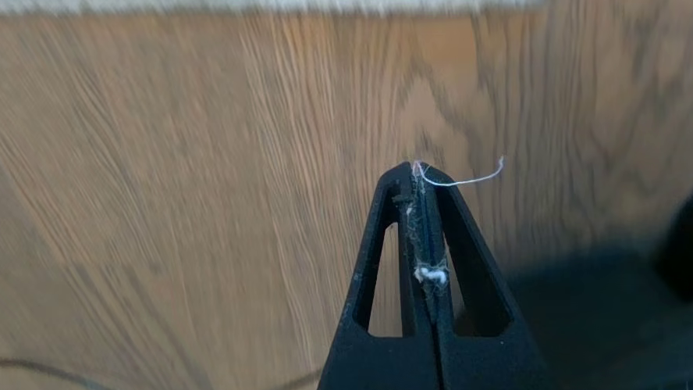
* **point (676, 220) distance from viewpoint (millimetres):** 493
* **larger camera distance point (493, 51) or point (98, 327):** point (98, 327)
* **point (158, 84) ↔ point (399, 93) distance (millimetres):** 206
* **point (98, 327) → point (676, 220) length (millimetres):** 693
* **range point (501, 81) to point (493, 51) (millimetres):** 28
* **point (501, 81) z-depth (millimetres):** 419
